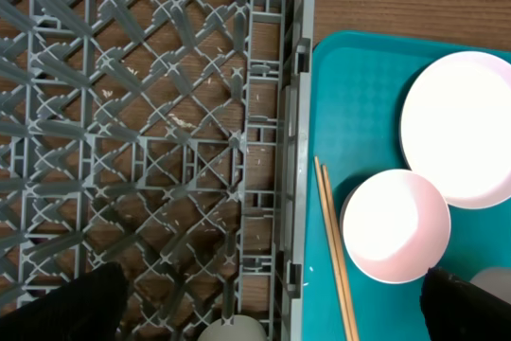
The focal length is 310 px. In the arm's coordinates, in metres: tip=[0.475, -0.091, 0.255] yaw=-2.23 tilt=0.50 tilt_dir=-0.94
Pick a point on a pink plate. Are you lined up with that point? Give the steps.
Pink plate: pixel (472, 118)
Where the gripper would land: (240, 206)
Offset right in the image ≈ 0.289 m
Offset up in the image ≈ 0.107 m
Image right, in the arm's axes = (cos(yaw), sin(yaw)) = (cos(-2.23), sin(-2.23)) = (-0.612, -0.790)
Image up, in the arm's axes = (-sin(yaw), cos(yaw)) = (0.790, -0.612)
Move = offset right × image right + offset up × image up = 0.289 × (-0.612, -0.790) + 0.107 × (0.790, -0.612) = (-0.092, -0.294) m
Goal = tip + move = (0.475, -0.091) + (-0.092, -0.294) = (0.383, -0.385) m
Length of the move = √((-0.092)² + (-0.294)²) = 0.308 m
Lined up (within 0.02 m)? 0.308 ≥ 0.02, so no
